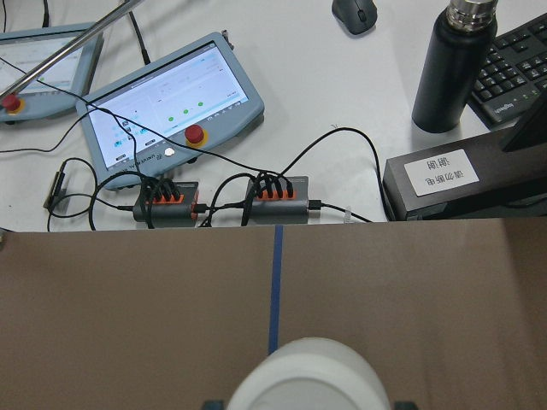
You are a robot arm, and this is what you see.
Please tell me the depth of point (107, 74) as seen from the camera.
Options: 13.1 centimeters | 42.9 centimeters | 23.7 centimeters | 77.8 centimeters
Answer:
77.8 centimeters
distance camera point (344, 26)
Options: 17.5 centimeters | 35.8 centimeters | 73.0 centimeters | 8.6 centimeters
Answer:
73.0 centimeters
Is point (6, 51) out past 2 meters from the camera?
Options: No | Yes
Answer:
No
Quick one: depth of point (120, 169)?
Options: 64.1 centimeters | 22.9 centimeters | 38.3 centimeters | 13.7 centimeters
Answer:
64.1 centimeters
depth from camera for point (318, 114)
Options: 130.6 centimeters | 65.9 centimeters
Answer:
65.9 centimeters
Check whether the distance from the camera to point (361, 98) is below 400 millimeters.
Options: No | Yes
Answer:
No
